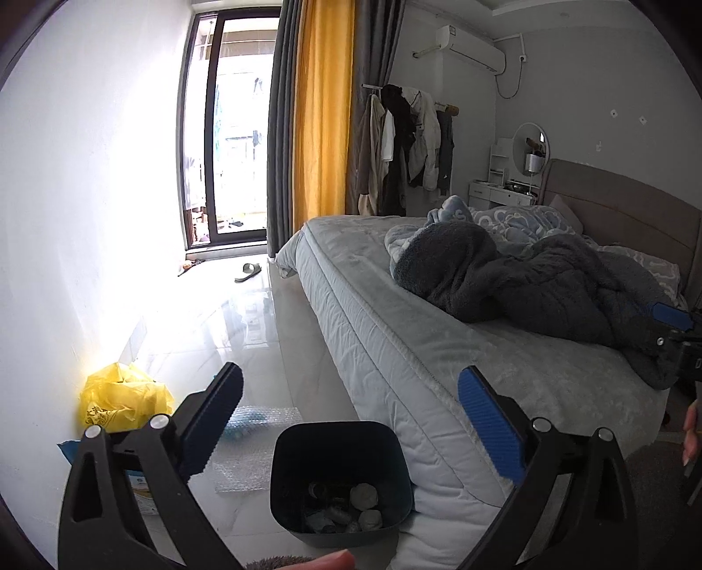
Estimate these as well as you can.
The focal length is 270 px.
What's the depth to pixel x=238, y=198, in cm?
About 209.4 centimetres from the camera.
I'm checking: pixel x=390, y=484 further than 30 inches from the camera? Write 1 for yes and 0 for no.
0
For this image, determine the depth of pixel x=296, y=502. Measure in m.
0.456 metres, roughly.
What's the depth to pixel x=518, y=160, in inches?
It's 80.8 inches away.
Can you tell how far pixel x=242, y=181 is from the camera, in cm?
The depth is 202.9 centimetres.
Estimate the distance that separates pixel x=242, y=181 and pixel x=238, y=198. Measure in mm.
They're about 155 millimetres apart.
